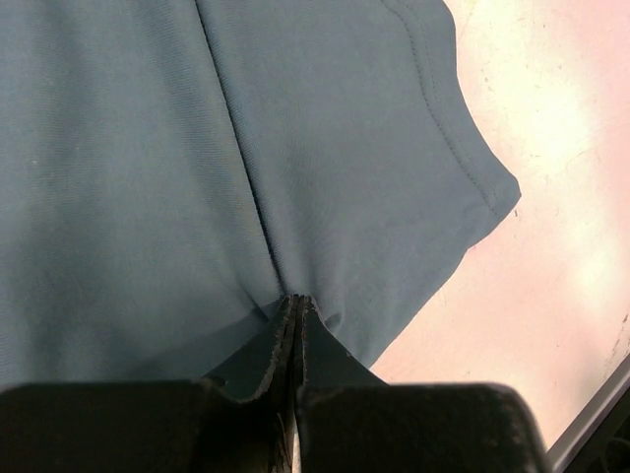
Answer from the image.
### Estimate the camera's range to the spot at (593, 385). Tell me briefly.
I'd say 281 millimeters.

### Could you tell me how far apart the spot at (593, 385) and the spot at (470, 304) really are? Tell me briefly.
It's about 160 millimeters.

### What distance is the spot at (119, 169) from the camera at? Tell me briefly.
That's 122 millimeters.

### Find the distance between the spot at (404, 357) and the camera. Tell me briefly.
Roughly 185 millimeters from the viewpoint.

